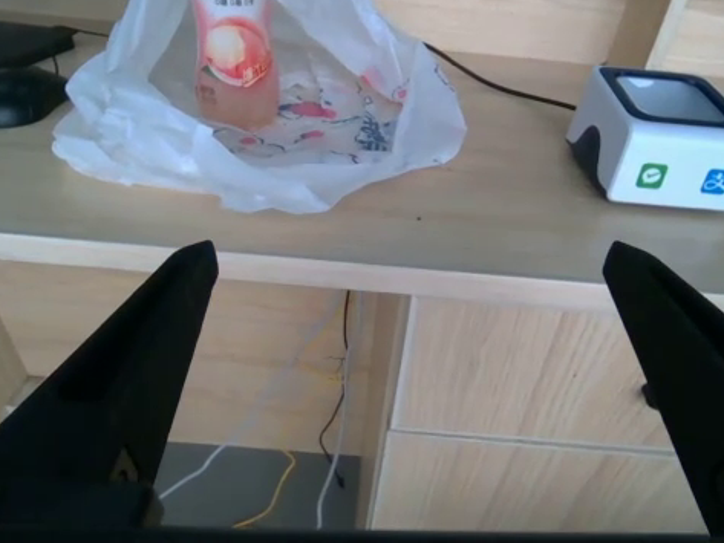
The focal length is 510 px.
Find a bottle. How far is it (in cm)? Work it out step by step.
Pixel: (236, 81)
Endpoints: (198, 62), (273, 60)
Size in the image = sqrt((273 - 198)**2 + (62 - 60)**2) = 75 px
Physical size ~ 5.7 cm
Distance = focal length * physical size / size in the image = 510 * 5.7 / 75 = 38.8 cm
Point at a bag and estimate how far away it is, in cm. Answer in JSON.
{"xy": [369, 124], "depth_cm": 43.7}
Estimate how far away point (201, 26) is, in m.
0.376
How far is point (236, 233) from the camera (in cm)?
30.1
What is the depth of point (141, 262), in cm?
28.9
